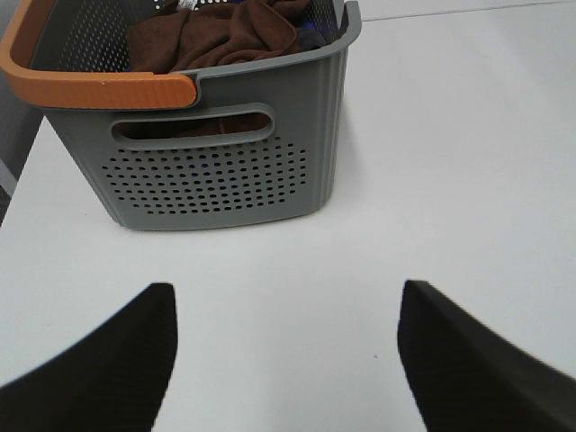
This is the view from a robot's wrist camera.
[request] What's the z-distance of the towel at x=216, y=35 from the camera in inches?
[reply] 18.9 inches
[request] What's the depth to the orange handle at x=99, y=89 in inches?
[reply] 11.8 inches
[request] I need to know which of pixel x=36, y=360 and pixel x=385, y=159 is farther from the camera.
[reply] pixel x=385, y=159
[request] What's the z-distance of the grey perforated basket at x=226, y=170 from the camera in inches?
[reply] 15.0 inches
